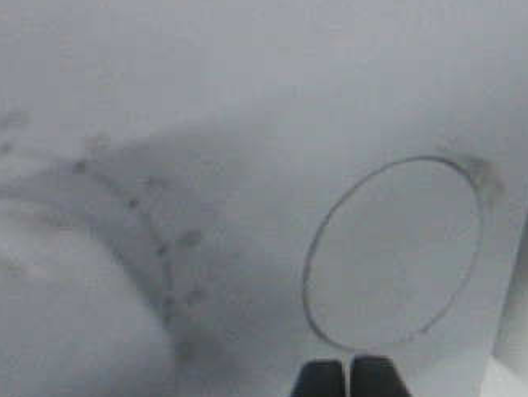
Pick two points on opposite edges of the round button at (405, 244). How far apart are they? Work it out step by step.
Actual span: about 3.4 cm
Opposite edges: (314, 330), (474, 181)
Span in pixels = sqrt((474 - 314)^2 + (330 - 181)^2) = 219 px
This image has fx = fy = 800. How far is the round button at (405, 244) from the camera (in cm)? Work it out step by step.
Depth = focal length * actual span / span in pixels = 800 * 3.4 / 219 = 12.4 cm
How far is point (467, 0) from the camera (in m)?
0.112
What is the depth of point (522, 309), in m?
0.162
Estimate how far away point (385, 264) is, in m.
0.125
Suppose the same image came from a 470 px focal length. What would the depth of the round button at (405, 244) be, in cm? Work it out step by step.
Depth = focal length * actual span / span in pixels = 470 * 3.4 / 219 = 7.3 cm
